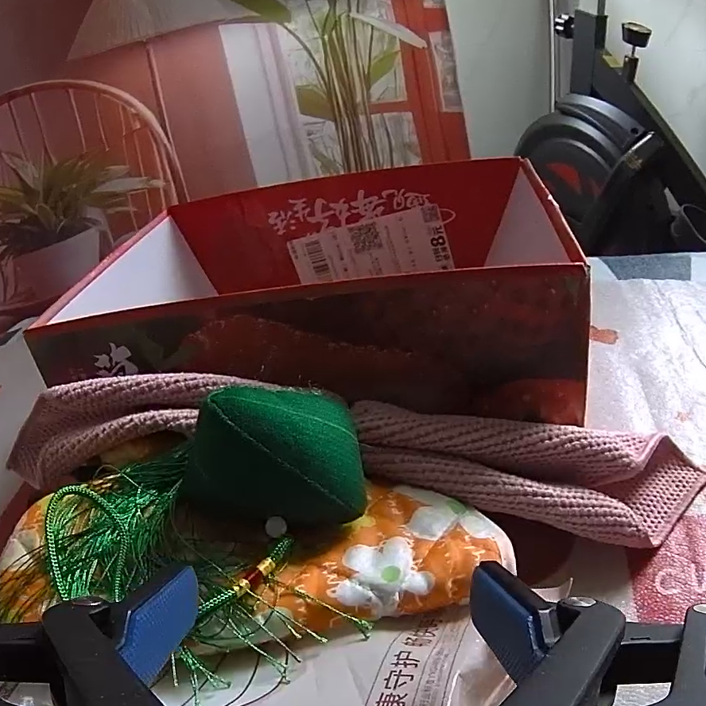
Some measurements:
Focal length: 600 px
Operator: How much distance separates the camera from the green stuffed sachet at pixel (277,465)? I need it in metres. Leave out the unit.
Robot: 0.209
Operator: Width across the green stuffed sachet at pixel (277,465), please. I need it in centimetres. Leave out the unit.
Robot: 6.6
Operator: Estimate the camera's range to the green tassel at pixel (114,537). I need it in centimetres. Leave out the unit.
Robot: 22.2
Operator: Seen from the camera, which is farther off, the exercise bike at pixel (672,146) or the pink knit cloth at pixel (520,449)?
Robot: exercise bike
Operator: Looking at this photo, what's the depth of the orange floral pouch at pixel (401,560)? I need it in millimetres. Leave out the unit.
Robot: 213
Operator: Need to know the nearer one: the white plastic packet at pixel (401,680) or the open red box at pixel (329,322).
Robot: white plastic packet
